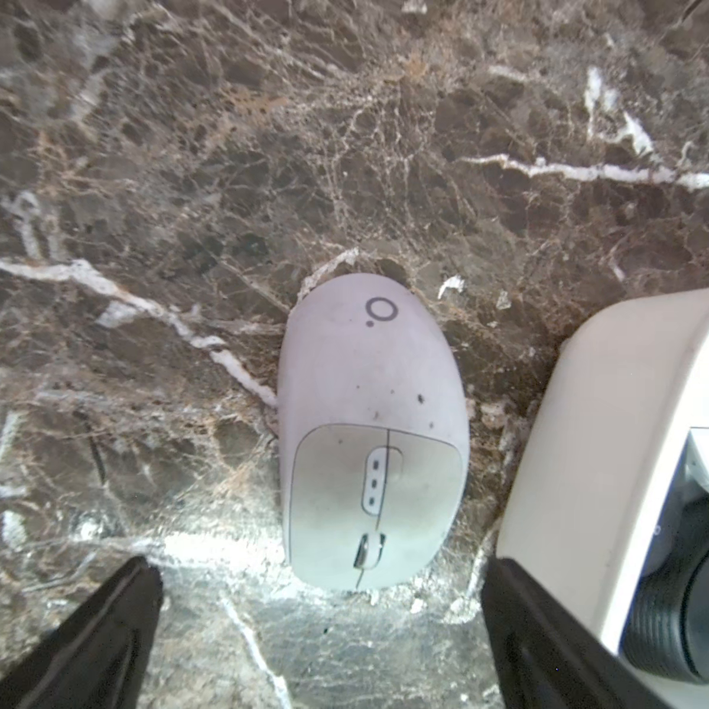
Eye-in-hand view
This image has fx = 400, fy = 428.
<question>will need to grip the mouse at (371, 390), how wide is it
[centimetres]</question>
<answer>6.1 cm</answer>
